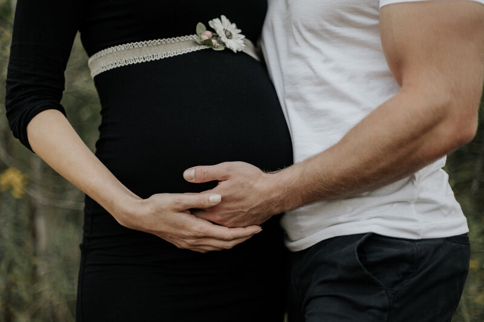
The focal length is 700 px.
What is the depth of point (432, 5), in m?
0.926
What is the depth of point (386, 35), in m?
0.967
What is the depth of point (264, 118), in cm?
112.9
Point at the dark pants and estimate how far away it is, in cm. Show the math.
Pixel: (379, 280)
Opposite edges: (290, 285), (467, 270)
Size in pixels = sqrt((467 - 290)^2 + (285 - 270)^2) = 178 px
True size: about 26.0 cm
Depth = focal length * true size / size in pixels = 700 * 26.0 / 178 = 102.2 cm
